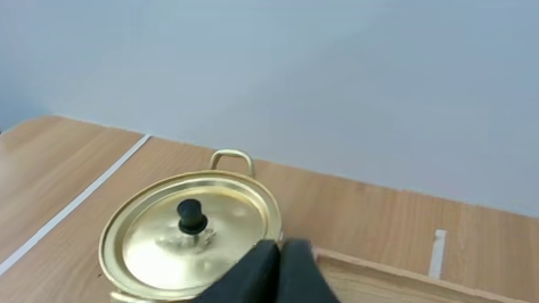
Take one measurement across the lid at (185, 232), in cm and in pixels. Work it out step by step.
Real size ≈ 16.8 cm
Edge pixels: (108, 278), (264, 187)
Size in the image = √((264 − 108)² + (278 − 187)²) = 181 px
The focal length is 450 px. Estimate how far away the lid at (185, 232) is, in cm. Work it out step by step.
Distance from the camera = focal length × real size / size in the image = 450 × 16.8 / 181 = 41.8 cm
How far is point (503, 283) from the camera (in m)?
0.467
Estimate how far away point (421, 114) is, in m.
0.512
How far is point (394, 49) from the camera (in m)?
0.475
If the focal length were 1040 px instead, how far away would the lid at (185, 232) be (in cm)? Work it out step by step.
Distance from the camera = focal length × real size / size in the image = 1040 × 16.8 / 181 = 96.5 cm
